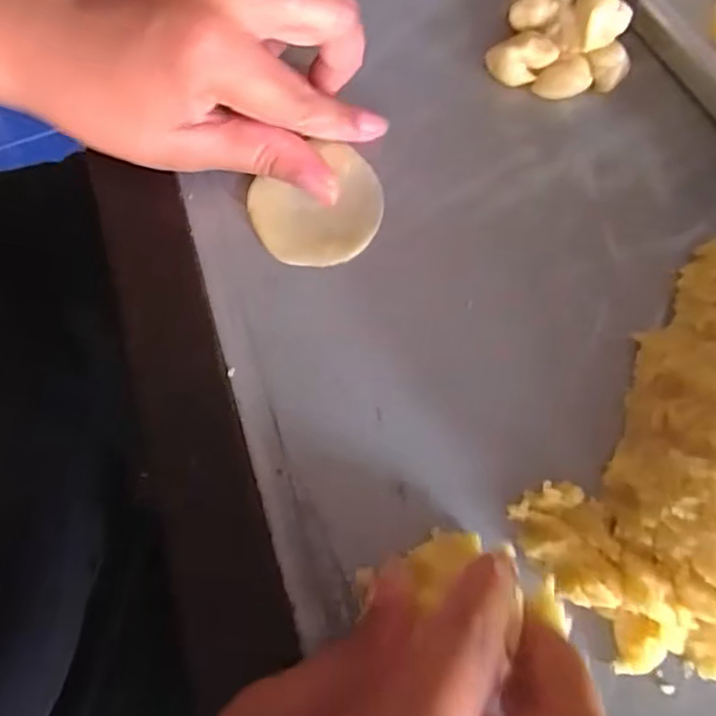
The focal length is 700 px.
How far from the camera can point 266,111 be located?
25.8cm

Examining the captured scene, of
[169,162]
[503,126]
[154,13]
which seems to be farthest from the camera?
[503,126]

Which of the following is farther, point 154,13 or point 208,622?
point 208,622

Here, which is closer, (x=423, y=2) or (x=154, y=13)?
(x=154, y=13)

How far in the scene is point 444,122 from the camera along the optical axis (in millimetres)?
304

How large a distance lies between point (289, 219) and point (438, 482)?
0.119 meters

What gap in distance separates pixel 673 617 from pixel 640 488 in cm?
3.9

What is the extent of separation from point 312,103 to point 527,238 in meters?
0.104

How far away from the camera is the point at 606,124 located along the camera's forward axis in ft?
0.998

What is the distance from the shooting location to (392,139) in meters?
0.301

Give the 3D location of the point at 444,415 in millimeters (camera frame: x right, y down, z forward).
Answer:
(33, 21, 277)

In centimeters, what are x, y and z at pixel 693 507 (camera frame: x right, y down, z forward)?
(10.3, 4.5, 23.0)

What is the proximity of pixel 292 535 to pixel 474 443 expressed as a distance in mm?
76

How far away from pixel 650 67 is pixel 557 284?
0.116 m

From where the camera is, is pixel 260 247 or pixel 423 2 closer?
pixel 260 247

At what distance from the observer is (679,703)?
251 millimetres

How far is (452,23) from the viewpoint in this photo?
1.023ft

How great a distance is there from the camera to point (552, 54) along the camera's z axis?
293mm

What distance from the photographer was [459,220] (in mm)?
292

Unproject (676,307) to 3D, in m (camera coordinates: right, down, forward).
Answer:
(0.123, -0.021, 0.279)

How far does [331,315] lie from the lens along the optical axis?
0.282m

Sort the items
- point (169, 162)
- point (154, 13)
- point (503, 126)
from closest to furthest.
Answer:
point (154, 13) < point (169, 162) < point (503, 126)

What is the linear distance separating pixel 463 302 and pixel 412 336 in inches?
0.97
